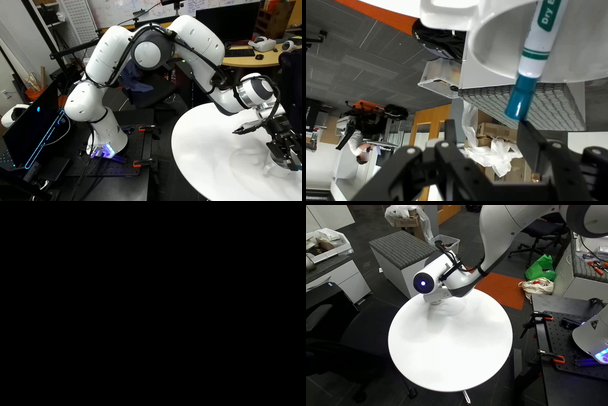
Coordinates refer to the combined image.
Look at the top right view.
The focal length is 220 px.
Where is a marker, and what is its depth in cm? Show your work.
Pixel: (532, 64)
Edge pixels: (522, 53), (546, 61)
Size in pixels = √((546 - 522)² + (61 - 53)²) = 25 px
Actual size ≈ 1.6 cm
Distance = focal length · actual size / size in pixels = 220 · 1.6 / 25 = 14.1 cm
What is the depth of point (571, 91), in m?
0.908
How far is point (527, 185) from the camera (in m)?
0.096
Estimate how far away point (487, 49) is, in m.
0.137
